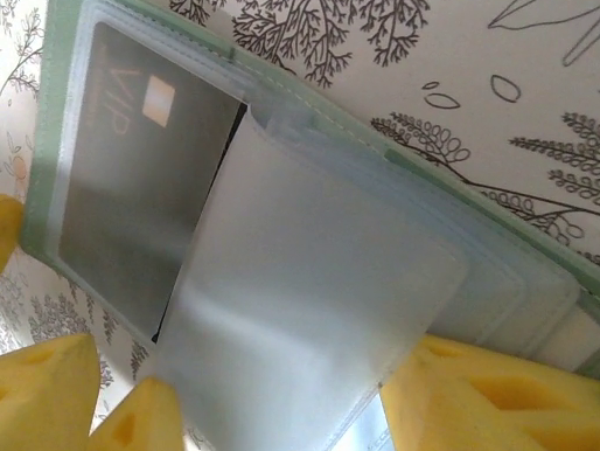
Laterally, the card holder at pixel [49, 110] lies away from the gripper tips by 57 mm left.
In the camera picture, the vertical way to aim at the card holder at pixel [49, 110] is up.
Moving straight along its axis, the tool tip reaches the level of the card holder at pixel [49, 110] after 65 mm.
